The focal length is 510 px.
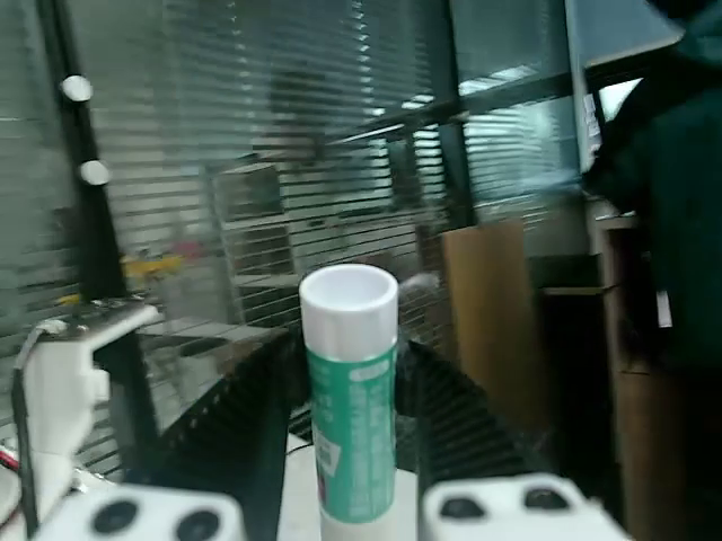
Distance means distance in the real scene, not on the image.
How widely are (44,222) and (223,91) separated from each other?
0.35 meters

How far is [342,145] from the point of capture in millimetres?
1032

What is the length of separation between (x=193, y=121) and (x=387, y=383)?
800 millimetres

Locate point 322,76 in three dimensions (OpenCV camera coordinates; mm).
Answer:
(-101, -381, 996)

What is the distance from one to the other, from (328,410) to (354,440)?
0.01 m

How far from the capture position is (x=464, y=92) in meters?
1.31

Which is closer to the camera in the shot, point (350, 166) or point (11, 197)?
point (11, 197)

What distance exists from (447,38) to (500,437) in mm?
1325

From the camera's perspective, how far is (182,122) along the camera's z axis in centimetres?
80.2

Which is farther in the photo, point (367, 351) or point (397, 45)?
point (397, 45)

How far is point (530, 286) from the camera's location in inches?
61.30

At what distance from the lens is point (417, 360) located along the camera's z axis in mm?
119

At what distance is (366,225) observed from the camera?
108.0 cm

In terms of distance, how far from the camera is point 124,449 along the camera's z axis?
0.75 meters

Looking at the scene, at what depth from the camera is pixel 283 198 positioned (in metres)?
0.94

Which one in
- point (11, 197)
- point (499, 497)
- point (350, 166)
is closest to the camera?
point (499, 497)

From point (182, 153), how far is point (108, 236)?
0.17 m

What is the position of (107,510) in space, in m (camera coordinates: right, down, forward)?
(-0.039, 0.035, 0.074)

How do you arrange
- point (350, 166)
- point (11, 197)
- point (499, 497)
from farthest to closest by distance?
point (350, 166) > point (11, 197) > point (499, 497)

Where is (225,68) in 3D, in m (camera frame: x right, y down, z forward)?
(-0.249, -0.340, 0.855)

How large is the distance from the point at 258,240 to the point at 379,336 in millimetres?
817

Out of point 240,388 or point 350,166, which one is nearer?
point 240,388

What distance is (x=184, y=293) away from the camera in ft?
2.66
